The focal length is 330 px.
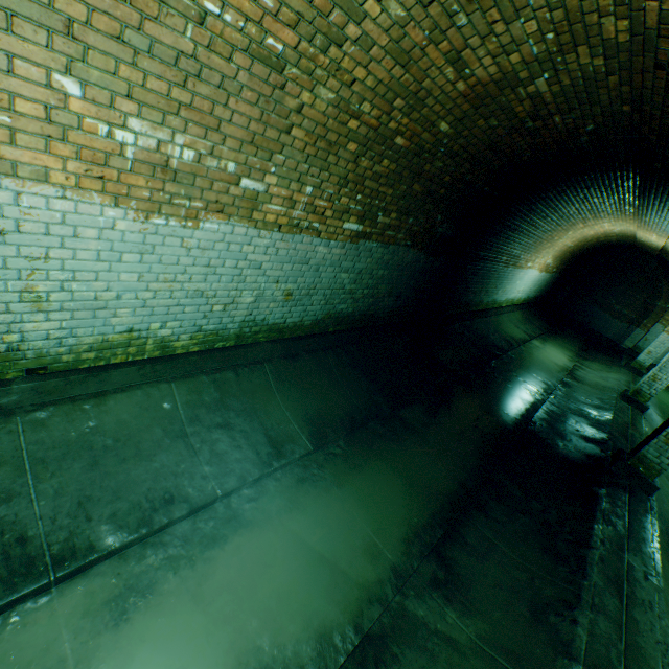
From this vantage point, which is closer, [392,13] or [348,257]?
[392,13]

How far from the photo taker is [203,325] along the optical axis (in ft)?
12.4

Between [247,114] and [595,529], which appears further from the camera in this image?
[595,529]

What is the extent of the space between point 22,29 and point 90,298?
67.8 inches

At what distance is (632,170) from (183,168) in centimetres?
698

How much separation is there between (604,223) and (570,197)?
15.4 ft

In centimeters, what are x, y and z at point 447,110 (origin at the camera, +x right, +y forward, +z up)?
(120, 354, 238)

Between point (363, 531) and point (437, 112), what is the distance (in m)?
4.56

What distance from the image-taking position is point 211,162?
2744mm

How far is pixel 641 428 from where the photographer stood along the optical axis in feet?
27.5

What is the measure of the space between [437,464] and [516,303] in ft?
39.6

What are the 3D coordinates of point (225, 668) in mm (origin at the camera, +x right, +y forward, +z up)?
(-772, 2363, -2360)

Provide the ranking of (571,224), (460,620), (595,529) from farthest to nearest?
(571,224)
(595,529)
(460,620)

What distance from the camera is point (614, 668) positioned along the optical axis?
295cm

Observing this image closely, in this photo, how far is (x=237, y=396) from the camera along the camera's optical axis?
13.6 feet

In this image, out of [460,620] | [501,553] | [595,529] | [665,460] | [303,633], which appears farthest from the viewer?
[665,460]

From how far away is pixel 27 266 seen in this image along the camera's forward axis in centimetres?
238

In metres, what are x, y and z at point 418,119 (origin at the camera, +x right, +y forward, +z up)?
(0.89, 3.54, 2.27)

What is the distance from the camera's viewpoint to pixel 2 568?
2248 mm

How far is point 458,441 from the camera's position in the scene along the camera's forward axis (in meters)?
5.71

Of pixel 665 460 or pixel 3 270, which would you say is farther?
pixel 665 460

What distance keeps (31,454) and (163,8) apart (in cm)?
331

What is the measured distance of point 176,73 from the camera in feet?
7.20
